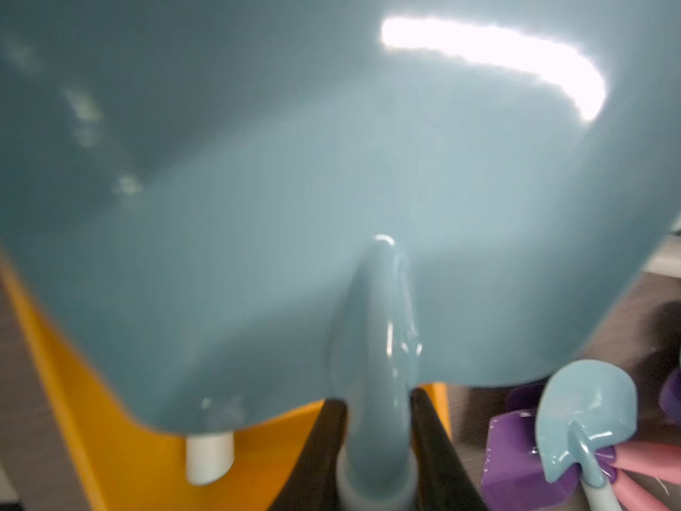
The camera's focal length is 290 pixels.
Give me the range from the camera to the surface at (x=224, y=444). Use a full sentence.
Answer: Seen from the camera, the surface at (x=224, y=444) lies at a depth of 17.7cm.
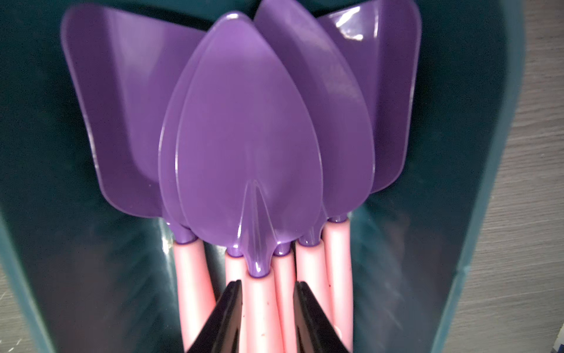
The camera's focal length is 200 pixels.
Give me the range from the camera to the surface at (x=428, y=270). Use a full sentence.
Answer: Seen from the camera, the surface at (x=428, y=270) lies at a depth of 9.0cm.
